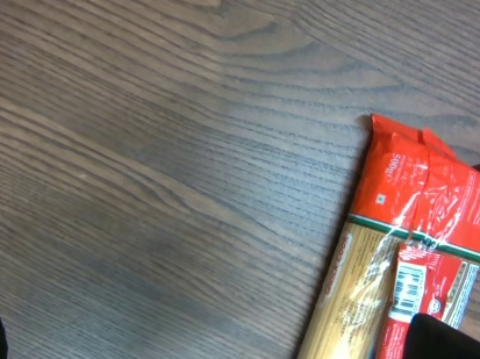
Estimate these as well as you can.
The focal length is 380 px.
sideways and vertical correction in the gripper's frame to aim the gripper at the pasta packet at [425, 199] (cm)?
Go 13.0 cm right and 2.1 cm down.

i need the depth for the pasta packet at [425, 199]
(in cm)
Depth: 21.5 cm.

